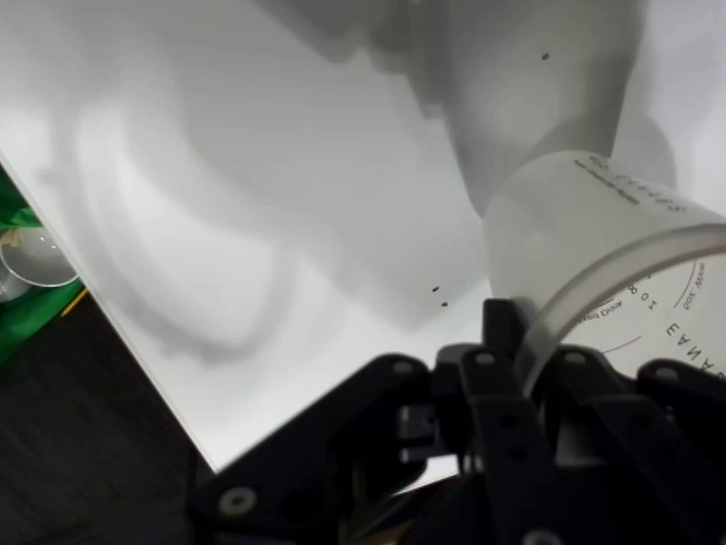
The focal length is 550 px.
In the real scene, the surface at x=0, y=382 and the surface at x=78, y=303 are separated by 22.2 cm, point to point.
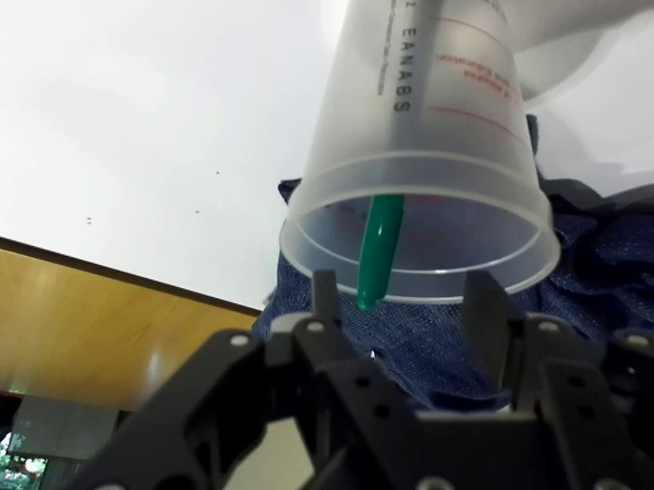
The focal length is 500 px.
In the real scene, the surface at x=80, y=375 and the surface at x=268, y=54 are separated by 138.1 cm, point to point.
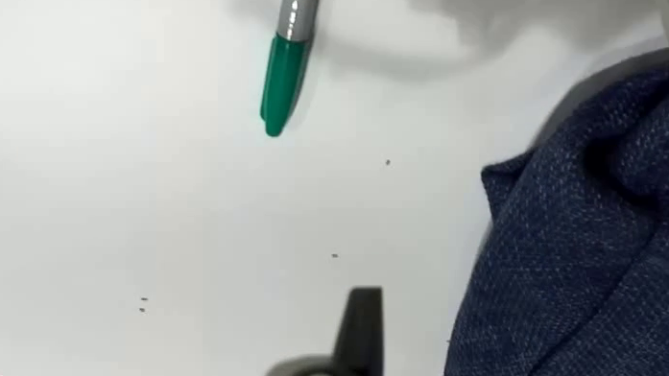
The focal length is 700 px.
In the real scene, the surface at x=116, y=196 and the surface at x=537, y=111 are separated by 20.8 cm, point to point.
